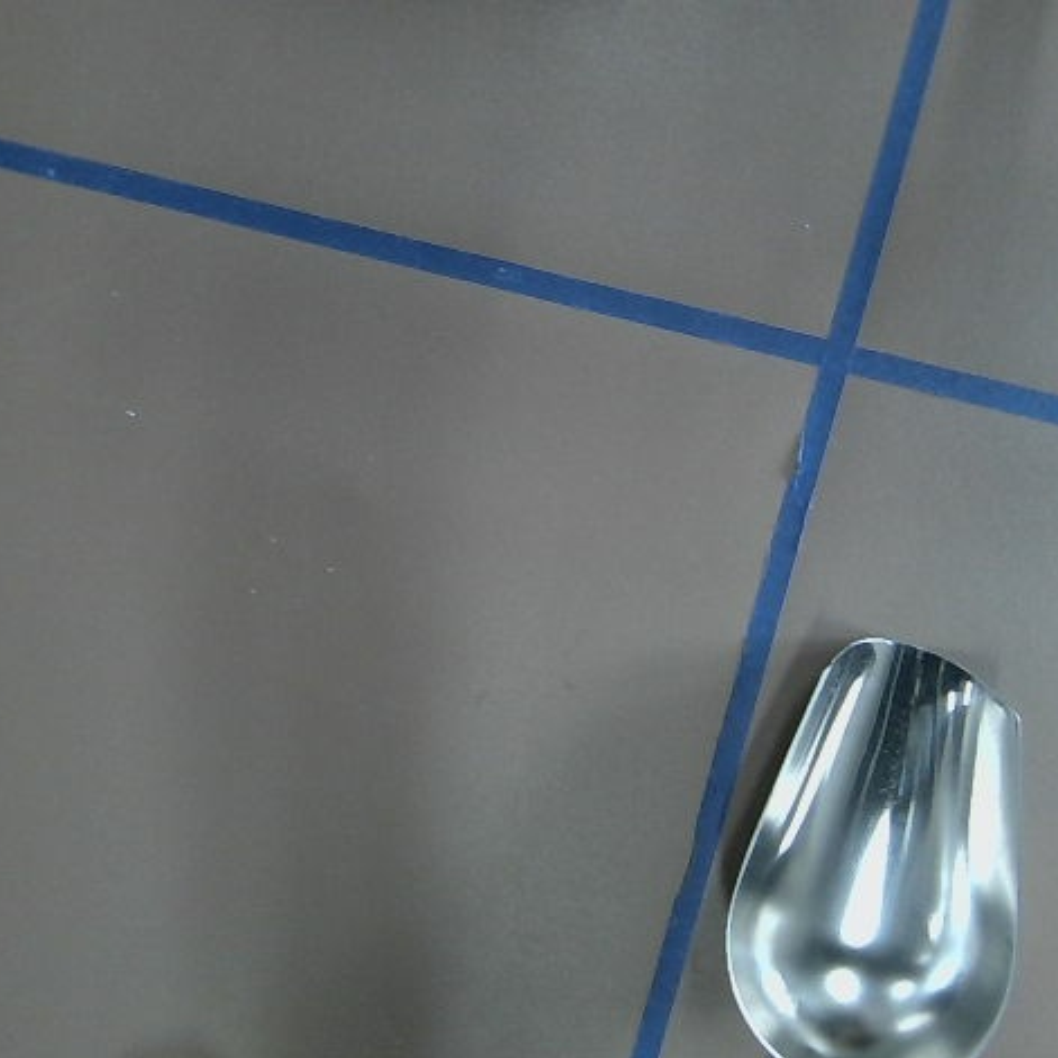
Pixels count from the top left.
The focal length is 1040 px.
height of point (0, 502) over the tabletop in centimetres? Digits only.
0
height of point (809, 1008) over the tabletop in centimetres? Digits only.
2
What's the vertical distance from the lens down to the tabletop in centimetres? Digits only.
38
